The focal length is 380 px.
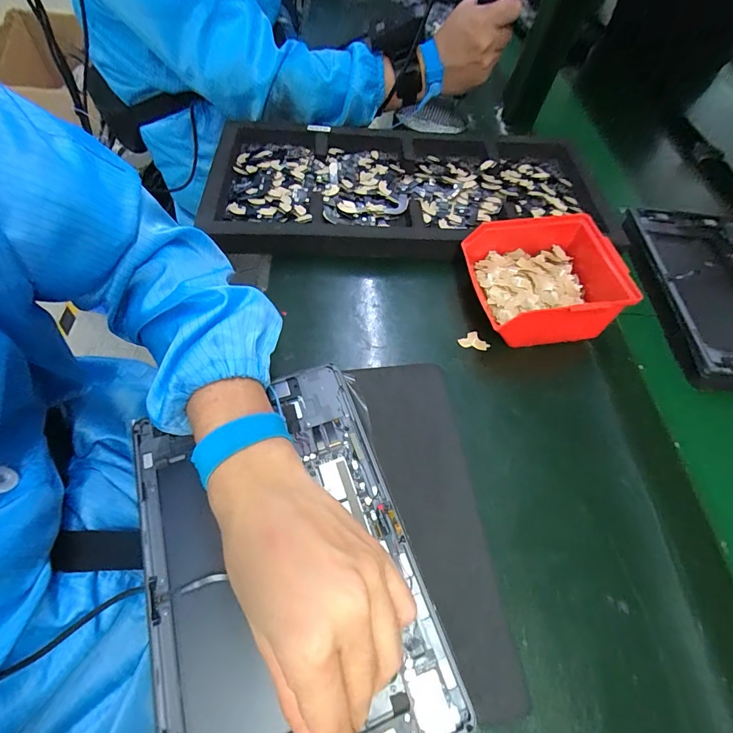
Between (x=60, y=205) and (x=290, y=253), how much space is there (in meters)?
0.222

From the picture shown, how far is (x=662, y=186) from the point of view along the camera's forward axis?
676 mm

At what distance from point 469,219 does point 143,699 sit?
1.955 feet

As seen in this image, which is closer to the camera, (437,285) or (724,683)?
(724,683)

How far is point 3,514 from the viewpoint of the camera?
0.248m

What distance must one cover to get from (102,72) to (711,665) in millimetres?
984

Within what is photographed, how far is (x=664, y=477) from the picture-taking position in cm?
31.7

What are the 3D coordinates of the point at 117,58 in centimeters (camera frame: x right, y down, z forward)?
(-35.2, -43.5, 53.8)

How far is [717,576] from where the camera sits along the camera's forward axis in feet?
0.929

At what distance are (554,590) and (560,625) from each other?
0.021 metres

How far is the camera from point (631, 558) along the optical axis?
0.293 metres

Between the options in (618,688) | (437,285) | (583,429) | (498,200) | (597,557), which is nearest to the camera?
(618,688)

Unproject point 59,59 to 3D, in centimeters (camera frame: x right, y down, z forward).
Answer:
(-44.4, -44.3, 54.9)

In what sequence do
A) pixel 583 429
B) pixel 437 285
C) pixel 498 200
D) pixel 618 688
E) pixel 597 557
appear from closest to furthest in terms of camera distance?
pixel 618 688, pixel 597 557, pixel 583 429, pixel 437 285, pixel 498 200

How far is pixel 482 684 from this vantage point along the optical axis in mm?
235

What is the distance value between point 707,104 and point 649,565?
1185 mm

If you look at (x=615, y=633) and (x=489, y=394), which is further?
(x=489, y=394)

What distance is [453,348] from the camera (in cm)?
38.6

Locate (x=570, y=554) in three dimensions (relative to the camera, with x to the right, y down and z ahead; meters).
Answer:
(0.157, 0.145, 0.294)

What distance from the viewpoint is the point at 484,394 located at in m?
0.363

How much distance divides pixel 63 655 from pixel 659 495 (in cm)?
50.3

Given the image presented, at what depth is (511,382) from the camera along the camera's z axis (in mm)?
375

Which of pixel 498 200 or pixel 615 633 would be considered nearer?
pixel 615 633
